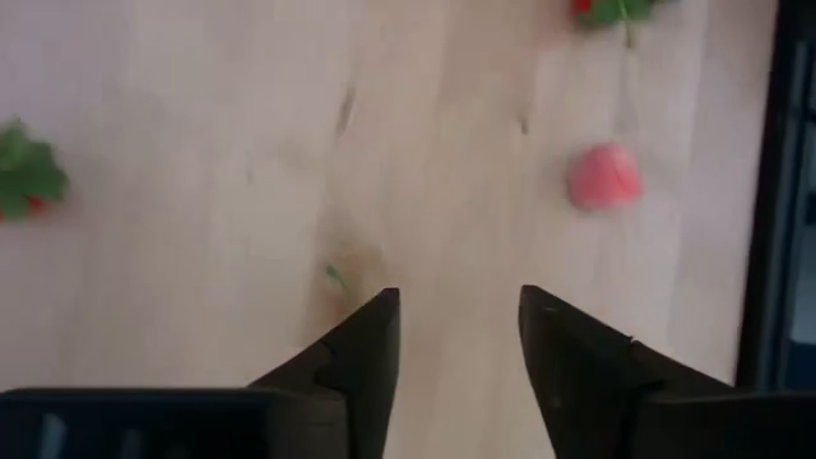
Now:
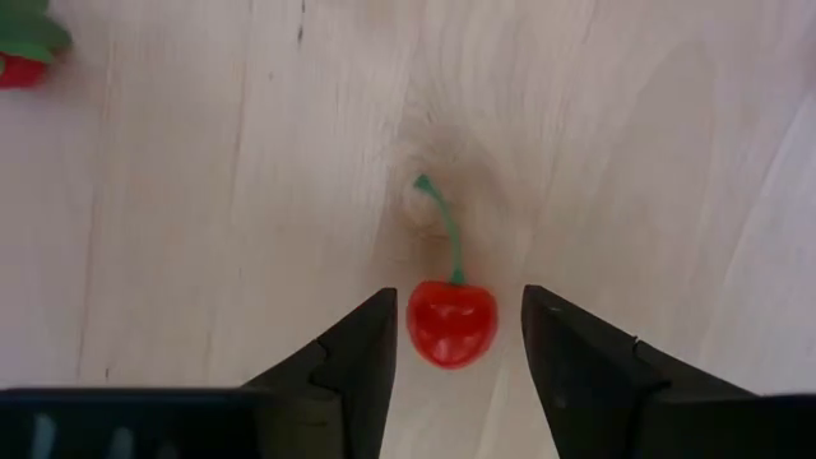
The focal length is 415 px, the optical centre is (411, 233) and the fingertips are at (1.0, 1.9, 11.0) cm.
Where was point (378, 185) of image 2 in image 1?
[307, 267]
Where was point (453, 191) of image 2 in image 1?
[351, 276]
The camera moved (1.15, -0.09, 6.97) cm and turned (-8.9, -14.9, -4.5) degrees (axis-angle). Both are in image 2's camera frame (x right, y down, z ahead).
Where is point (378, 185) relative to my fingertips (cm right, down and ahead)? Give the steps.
In image 1: (307, 267)
Lens distortion: small
Without the rotation = (307, 267) rotated by (8.9, 14.9, 4.5) degrees = (417, 198)
Shift in x = 417 − 378 = 39 px
Pixels from centre = 417 − 411 = 6 px
Depth = (focal length × move right − pixels from centre × move ahead) / shift = (415 × 1.15 − 6 × 6.97) / 39 = (477.25 − 41.82) / 39 = 435.43 / 39 = 11.2 cm
Right of the camera = (x − centre x) × depth / focal length = (378 − 411) × 11.2 / 415 = -0.9 cm
Down from the camera = (y − centre y) × depth / focal length = (185 − 233) × 11.2 / 415 = -1.3 cm
Offset = (right, down, depth) − fingertips = (-0.9, -1.3, 11.2) − (1.0, 1.9, 11.0) = (-1.9, -3.2, 0.2) cm
Between the fingers? no
